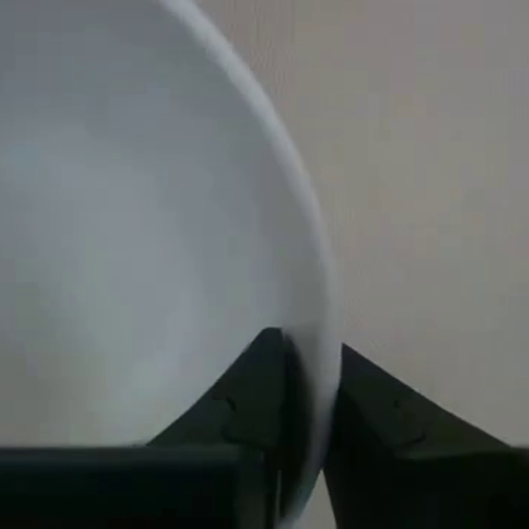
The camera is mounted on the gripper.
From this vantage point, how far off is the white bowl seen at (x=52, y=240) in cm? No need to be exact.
15
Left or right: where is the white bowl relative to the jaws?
left
